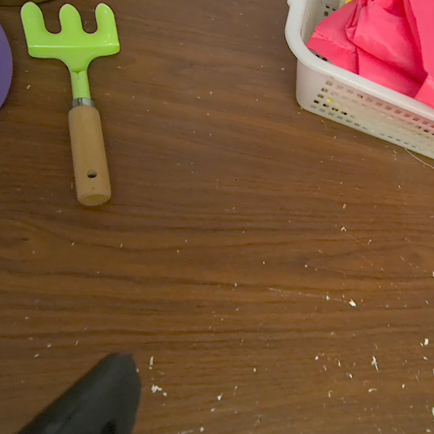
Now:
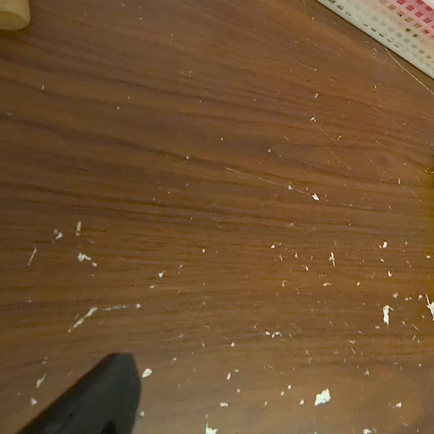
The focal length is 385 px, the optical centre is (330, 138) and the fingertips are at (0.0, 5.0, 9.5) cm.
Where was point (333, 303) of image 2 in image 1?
[380, 409]
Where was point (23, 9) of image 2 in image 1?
[106, 189]
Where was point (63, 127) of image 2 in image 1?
[137, 275]
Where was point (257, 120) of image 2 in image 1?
[293, 240]
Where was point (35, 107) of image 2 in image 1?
[116, 263]
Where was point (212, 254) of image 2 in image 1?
[262, 372]
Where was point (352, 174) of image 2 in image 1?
[385, 275]
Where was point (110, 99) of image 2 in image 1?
[172, 245]
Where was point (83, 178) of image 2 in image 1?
[153, 317]
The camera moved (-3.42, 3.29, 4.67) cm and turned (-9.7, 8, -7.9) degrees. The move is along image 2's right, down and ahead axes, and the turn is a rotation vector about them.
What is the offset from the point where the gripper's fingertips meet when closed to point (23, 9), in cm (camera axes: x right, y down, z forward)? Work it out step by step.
Match in image 1: (106, 189)
Lens distortion: small, but non-square pixels can throw off triangulation
Estimated depth ≈ 23.4 cm
Right of the camera ≈ -18.7 cm
Down from the camera ≈ -7.4 cm
From the fingertips = (right, down, depth) - fingertips = (-18.7, -7.4, 23.4) - (0.0, 5.0, 9.5) = (-18.7, -12.4, 13.9) cm
If I closed now, would that point be between the fingertips? no
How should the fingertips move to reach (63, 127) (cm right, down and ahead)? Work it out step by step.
Match in image 1: (137, 275)
Lens distortion: small, but non-square pixels can throw off triangulation
Estimated depth ≈ 24.5 cm
Right of the camera = (x - centre x) × depth / focal length = (63 - 330) × 24.5 / 385 = -17.0 cm
Down from the camera = (y - centre y) × depth / focal length = (127 - 138) × 24.5 / 385 = -0.7 cm
From the fingertips = (right, down, depth) - fingertips = (-17.0, -0.7, 24.5) - (0.0, 5.0, 9.5) = (-17.0, -5.7, 15.0) cm
If I closed now, would that point be between the fingertips? no
